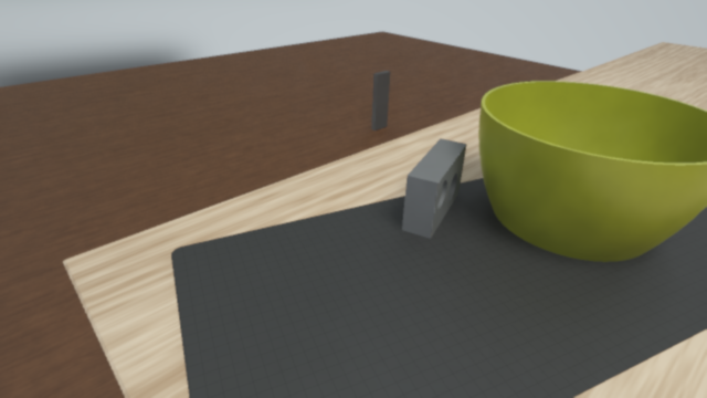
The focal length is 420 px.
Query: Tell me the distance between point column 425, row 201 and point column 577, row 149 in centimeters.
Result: 22
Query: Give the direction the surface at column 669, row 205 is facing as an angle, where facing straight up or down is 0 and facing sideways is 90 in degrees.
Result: 80
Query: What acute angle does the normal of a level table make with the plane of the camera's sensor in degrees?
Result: 31
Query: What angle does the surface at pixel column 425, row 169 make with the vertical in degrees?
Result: 90
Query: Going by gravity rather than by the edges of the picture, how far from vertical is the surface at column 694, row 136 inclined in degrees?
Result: 6
